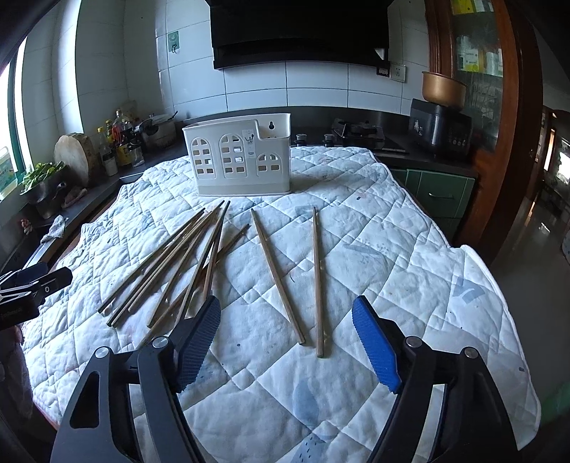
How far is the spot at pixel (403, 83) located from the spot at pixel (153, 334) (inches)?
57.2 inches
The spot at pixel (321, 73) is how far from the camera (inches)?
34.8 inches
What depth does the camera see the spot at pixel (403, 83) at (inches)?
33.8 inches
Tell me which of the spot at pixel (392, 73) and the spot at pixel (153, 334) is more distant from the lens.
the spot at pixel (392, 73)
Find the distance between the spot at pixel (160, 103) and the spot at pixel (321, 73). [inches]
36.8 inches
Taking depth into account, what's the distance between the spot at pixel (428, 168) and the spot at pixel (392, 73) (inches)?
26.5 inches
